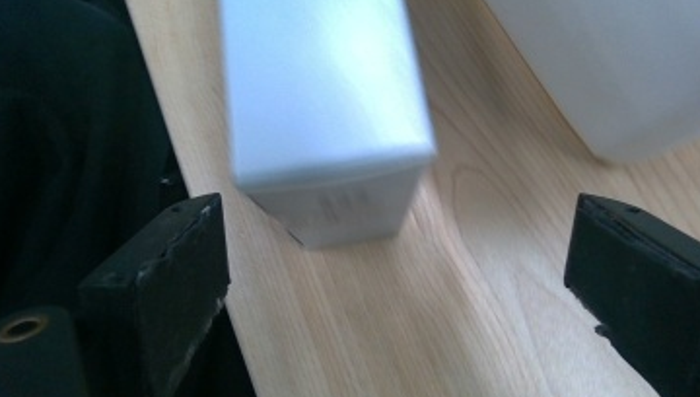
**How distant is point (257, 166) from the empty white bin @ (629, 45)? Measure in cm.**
10.8 centimetres

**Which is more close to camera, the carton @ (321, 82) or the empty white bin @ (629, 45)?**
The carton

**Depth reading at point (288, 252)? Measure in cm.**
15.9 centimetres

